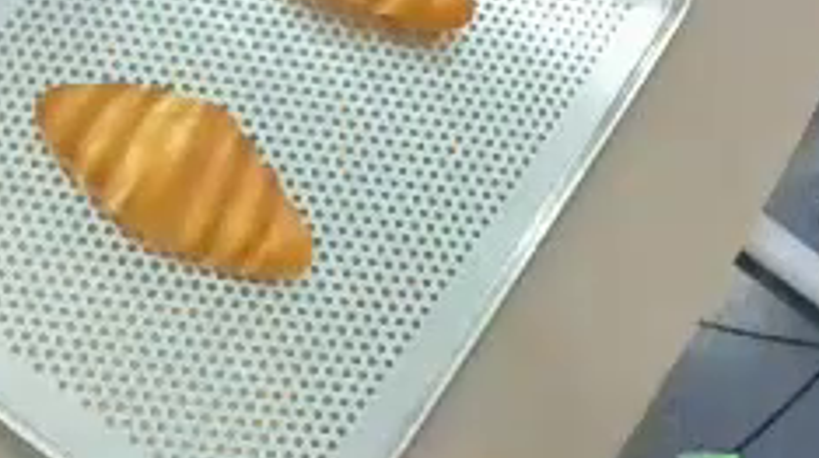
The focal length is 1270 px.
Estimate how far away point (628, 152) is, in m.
0.661
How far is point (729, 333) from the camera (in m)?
1.559
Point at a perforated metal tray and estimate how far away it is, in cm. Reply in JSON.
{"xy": [236, 414], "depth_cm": 58.7}
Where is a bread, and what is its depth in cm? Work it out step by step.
Pixel: (166, 162)
Opposite edges: (89, 84), (282, 277)
Size in the image = √((282 − 89)² + (277 − 84)²) = 273 px
Physical size ≈ 12.8 cm
Depth = focal length × physical size / size in the image = 1270 × 12.8 / 273 = 59.5 cm
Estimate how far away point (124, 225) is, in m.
0.585
